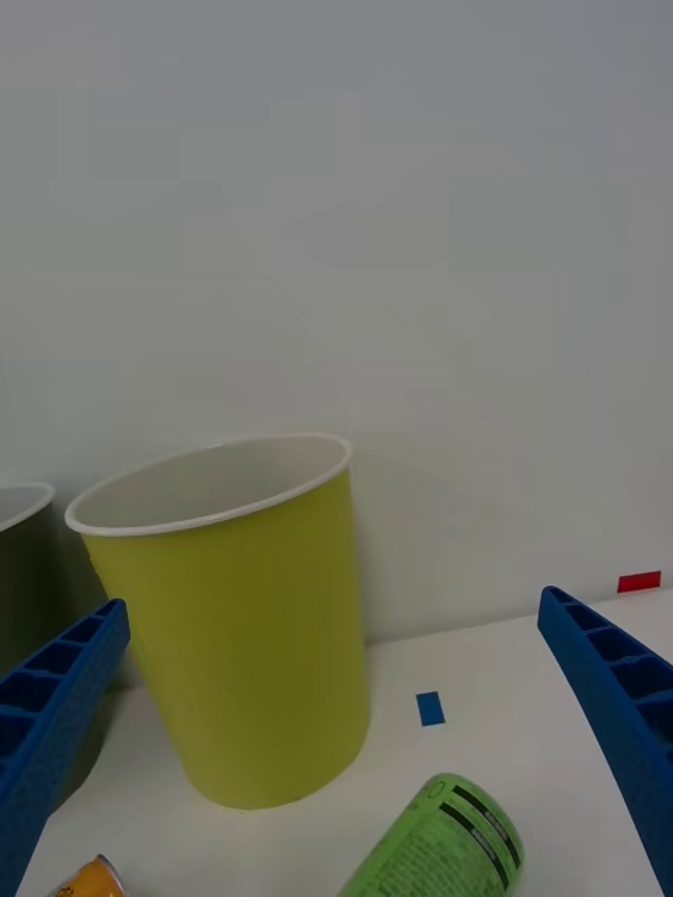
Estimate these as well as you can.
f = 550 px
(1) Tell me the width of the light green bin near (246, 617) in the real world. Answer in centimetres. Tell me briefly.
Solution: My estimate is 16.5 cm.
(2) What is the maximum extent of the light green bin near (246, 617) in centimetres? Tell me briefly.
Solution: Best guess, 28.3 cm.
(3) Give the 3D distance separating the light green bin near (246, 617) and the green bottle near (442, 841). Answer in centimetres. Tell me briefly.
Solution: About 15.7 cm, straight-line.
